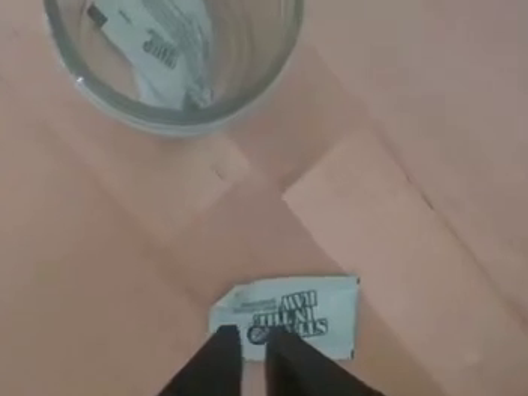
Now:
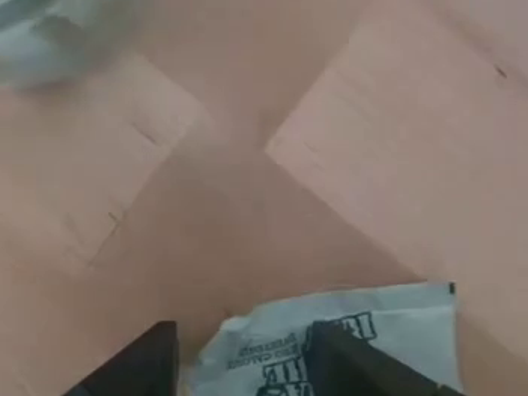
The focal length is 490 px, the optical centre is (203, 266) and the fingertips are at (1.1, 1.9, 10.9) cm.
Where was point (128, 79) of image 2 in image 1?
[216, 142]
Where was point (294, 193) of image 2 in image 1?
[290, 220]
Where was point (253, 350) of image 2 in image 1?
[249, 305]
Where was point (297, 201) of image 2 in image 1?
[291, 224]
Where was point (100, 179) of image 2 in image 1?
[189, 195]
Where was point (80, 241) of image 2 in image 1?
[170, 228]
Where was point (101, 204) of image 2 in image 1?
[187, 208]
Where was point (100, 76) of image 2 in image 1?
[203, 138]
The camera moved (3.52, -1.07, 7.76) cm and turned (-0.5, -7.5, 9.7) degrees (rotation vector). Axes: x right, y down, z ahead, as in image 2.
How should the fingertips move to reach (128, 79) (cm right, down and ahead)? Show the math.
Same point in image 1: (216, 142)
Lens distortion: small
Without the rotation = (216, 142) rotated by (0.5, 7.5, -9.7) degrees = (259, 130)
Parallax in x = 259 - 128 = 131 px
Pixels from centre = 259 - 203 = 56 px
Depth = (focal length * move right - pixels from centre * move ahead) / parallax = (490 * 3.52 - 56 * 7.76) / 131 = (1724.8 - 434.56) / 131 = 1290.24 / 131 = 9.8 cm
Right of the camera = (x - centre x) * depth / focal length = (128 - 203) * 9.8 / 490 = -1.5 cm
Down from the camera = (y - centre y) * depth / focal length = (79 - 266) * 9.8 / 490 = -3.7 cm
Offset = (right, down, depth) - fingertips = (-1.5, -3.7, 9.8) - (1.1, 1.9, 10.9) = (-2.6, -5.6, -1.1) cm
Between the fingers? no
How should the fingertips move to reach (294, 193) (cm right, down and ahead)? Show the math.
Same point in image 1: (290, 220)
Lens distortion: small
Without the rotation = (290, 220) rotated by (0.5, 7.5, -9.7) degrees = (348, 194)
Parallax in x = 348 - 294 = 54 px
Pixels from centre = 348 - 203 = 145 px
Depth = (focal length * move right - pixels from centre * move ahead) / parallax = (490 * 3.52 - 145 * 7.76) / 54 = (1724.8 - 1125.2) / 54 = 599.6 / 54 = 11.1 cm
Right of the camera = (x - centre x) * depth / focal length = (294 - 203) * 11.1 / 490 = 2.1 cm
Down from the camera = (y - centre y) * depth / focal length = (193 - 266) * 11.1 / 490 = -1.7 cm
Offset = (right, down, depth) - fingertips = (2.1, -1.7, 11.1) - (1.1, 1.9, 10.9) = (1.0, -3.6, 0.2) cm
Between the fingers? no
